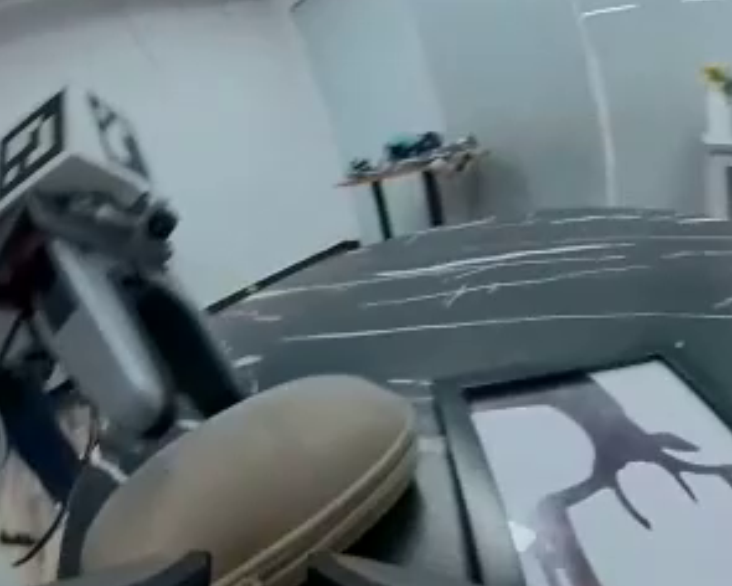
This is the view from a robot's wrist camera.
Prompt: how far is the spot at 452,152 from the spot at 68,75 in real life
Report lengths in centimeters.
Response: 273.8 centimeters

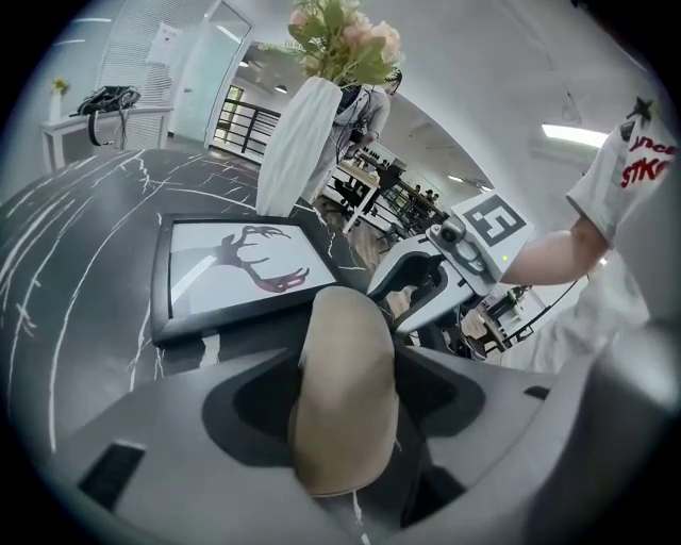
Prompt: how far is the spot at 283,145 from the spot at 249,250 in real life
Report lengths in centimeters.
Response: 13.8 centimeters

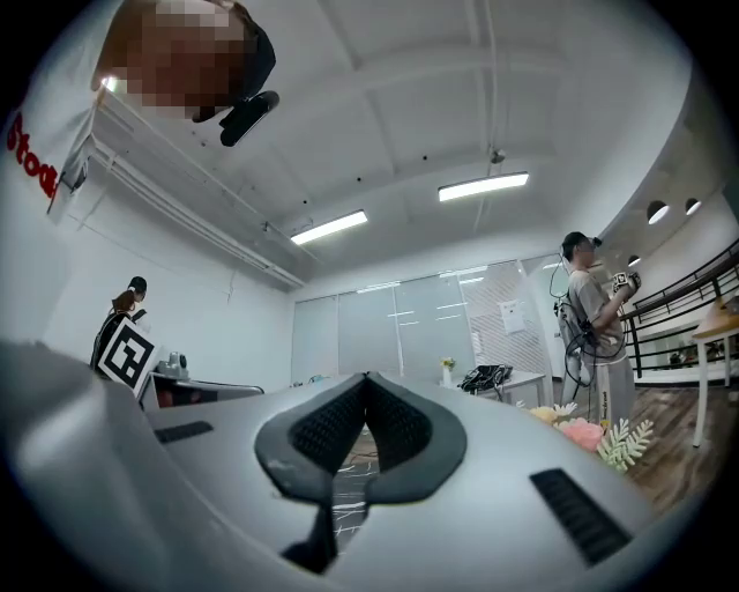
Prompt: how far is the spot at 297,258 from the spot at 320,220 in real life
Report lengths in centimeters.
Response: 139.7 centimeters

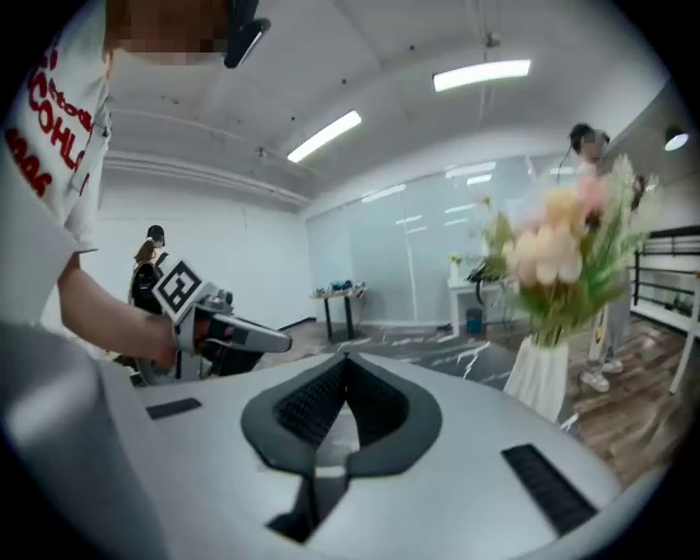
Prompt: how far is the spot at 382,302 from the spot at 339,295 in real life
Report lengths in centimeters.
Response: 106.0 centimeters

